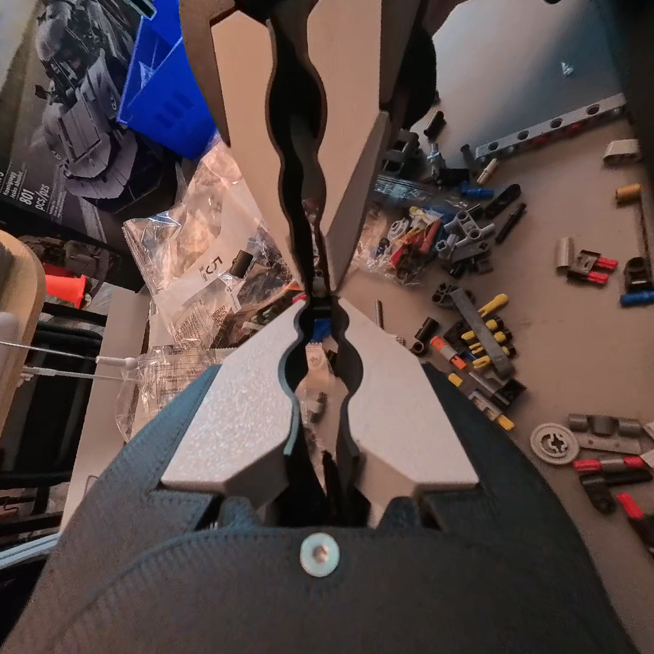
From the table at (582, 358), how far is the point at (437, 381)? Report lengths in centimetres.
Between the table at (582, 358) and the point at (437, 381), the distance is 11.8 cm.
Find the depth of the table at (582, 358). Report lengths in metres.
In this image, the depth of the table at (582, 358) is roughly 0.158 m.
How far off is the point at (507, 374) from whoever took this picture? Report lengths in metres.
Looking through the camera, the point at (507, 374) is about 0.173 m away.
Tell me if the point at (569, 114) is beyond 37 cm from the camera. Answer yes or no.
no
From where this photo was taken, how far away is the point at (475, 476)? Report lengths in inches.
The depth of the point at (475, 476) is 2.5 in.
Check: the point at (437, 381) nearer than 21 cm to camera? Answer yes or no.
yes
